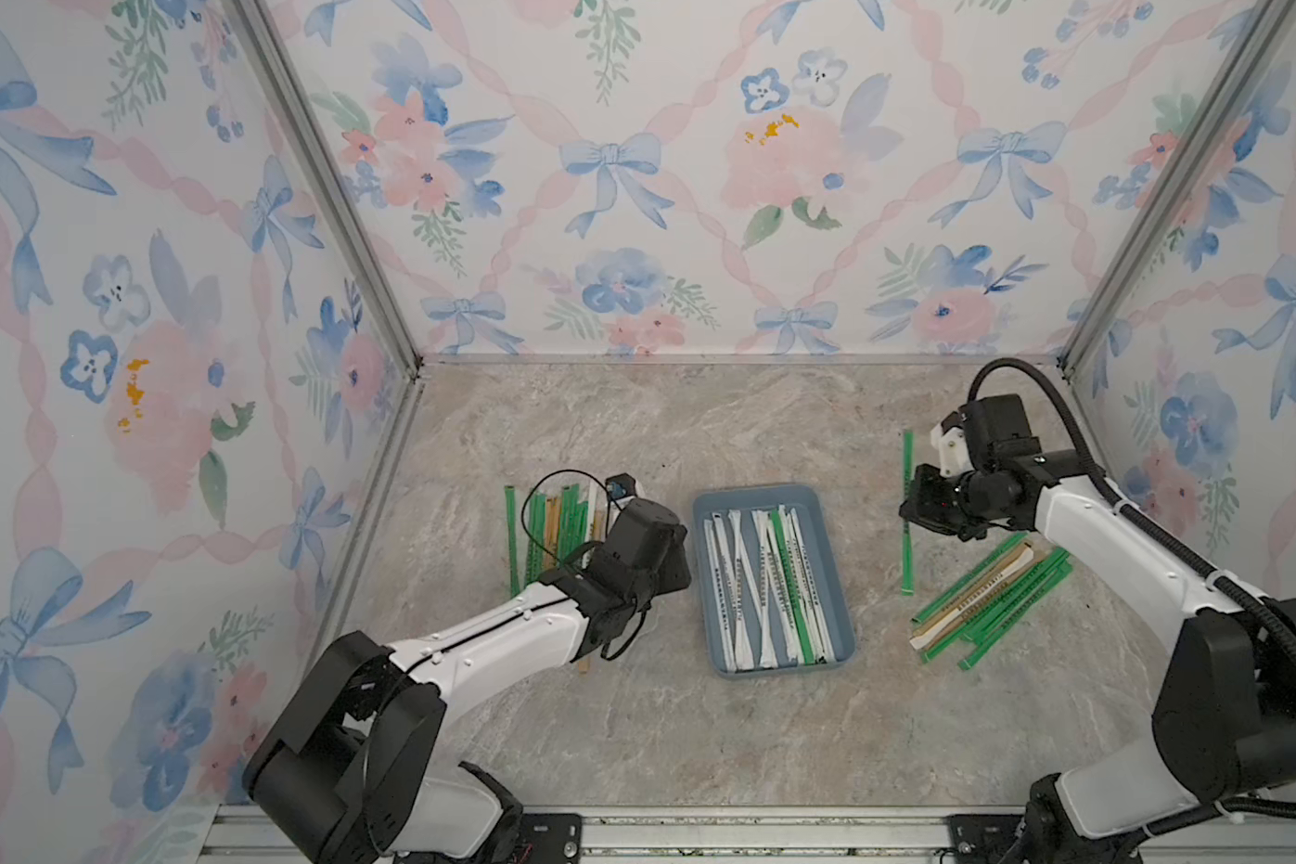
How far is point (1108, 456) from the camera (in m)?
1.172
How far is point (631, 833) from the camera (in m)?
0.782
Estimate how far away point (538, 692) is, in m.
0.870
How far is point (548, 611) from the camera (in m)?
0.596
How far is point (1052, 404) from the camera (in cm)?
65.6
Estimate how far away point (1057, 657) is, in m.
0.903
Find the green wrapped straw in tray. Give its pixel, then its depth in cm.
(776, 521), 102.0 cm
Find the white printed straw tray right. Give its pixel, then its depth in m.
(825, 651), 0.897 m
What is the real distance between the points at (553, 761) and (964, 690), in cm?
51.5
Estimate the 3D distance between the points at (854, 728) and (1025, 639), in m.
0.267
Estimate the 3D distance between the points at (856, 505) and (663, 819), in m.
0.505
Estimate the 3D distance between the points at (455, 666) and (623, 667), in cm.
43.2
